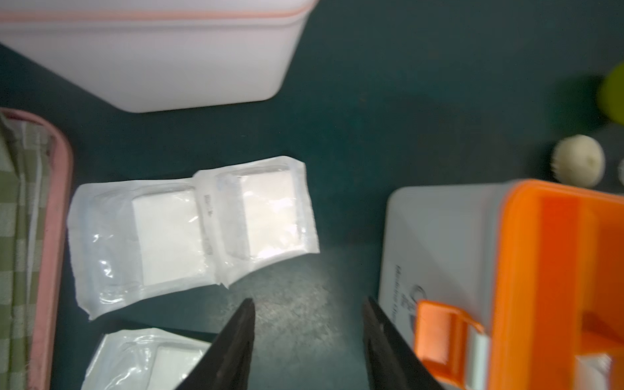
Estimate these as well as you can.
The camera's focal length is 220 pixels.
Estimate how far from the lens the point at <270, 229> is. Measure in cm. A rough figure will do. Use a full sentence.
The point at <270, 229> appears at a camera distance of 22 centimeters.

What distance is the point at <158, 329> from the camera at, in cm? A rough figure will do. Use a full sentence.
The z-distance from the camera to the point at <158, 329> is 20 centimeters.

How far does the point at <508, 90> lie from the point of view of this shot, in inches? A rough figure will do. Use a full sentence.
The point at <508, 90> appears at a camera distance of 12 inches.

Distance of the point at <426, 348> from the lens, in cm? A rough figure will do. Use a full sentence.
The point at <426, 348> lies at roughly 16 centimeters from the camera.

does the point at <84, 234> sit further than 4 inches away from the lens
yes

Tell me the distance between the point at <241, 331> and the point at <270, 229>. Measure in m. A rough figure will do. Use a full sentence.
A string stretched from the point at <241, 331> to the point at <270, 229> would measure 0.15 meters.

